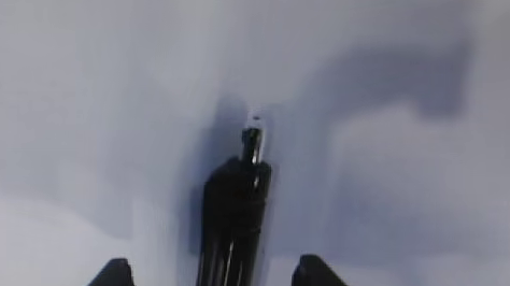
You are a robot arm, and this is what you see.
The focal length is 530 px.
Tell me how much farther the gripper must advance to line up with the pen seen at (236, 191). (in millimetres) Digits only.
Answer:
14
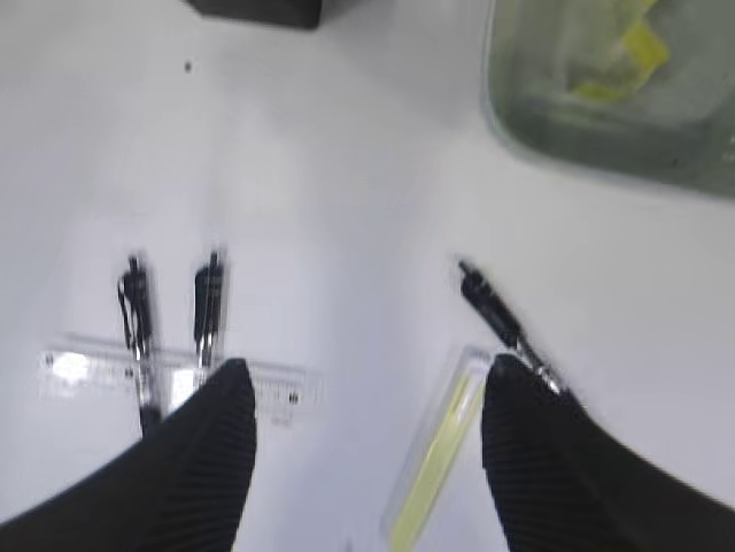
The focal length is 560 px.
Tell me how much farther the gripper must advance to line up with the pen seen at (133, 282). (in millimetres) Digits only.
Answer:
204
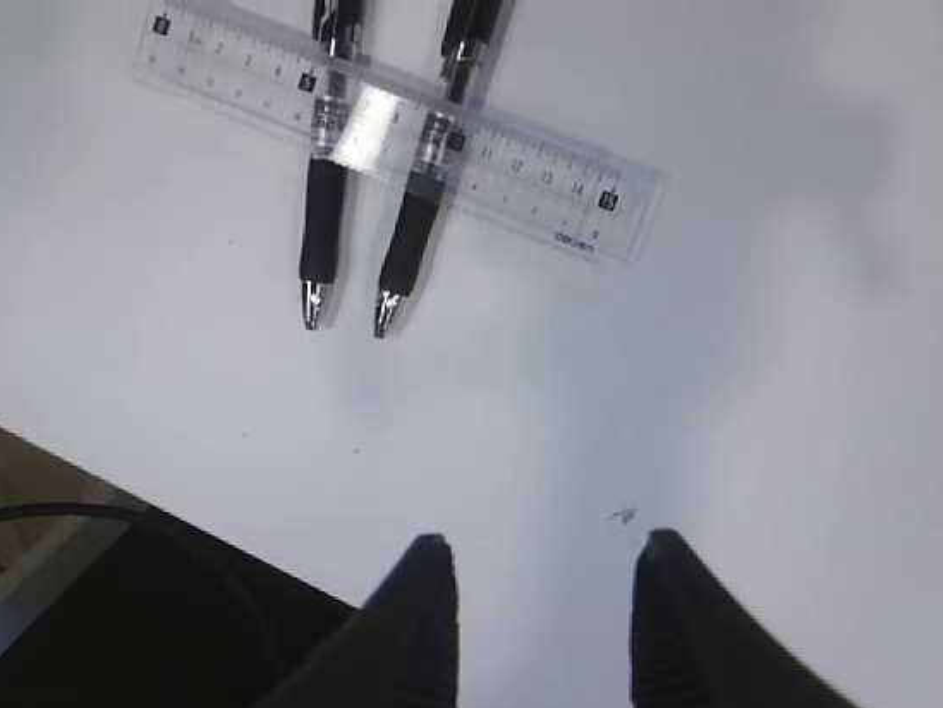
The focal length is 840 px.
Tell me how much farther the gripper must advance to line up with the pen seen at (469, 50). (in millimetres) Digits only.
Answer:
177
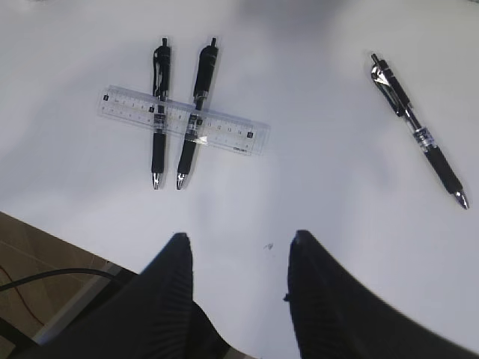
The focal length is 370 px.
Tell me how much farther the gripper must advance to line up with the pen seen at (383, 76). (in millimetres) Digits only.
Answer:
210
